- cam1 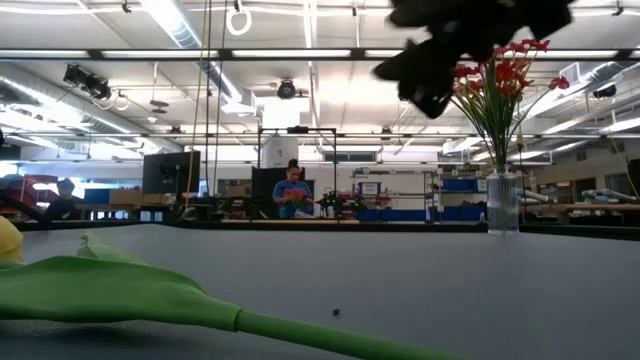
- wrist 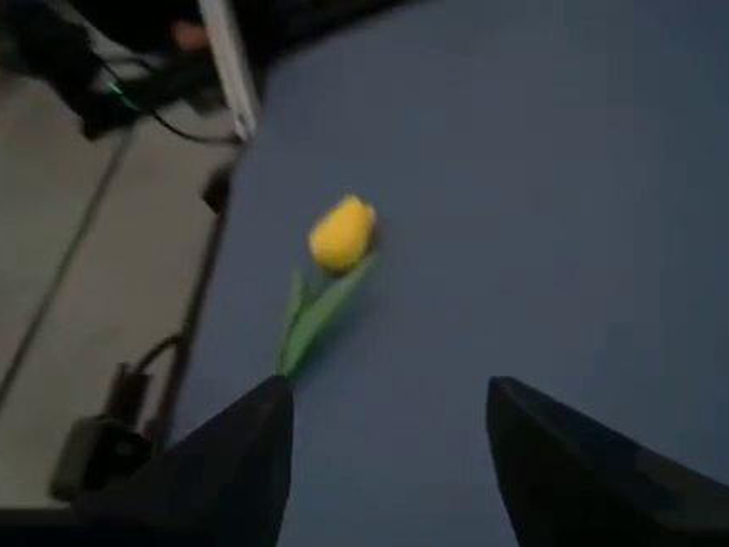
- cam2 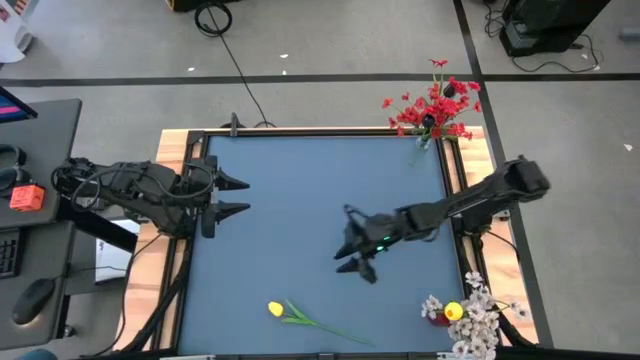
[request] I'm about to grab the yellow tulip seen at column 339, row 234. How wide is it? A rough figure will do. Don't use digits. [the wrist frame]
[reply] two inches
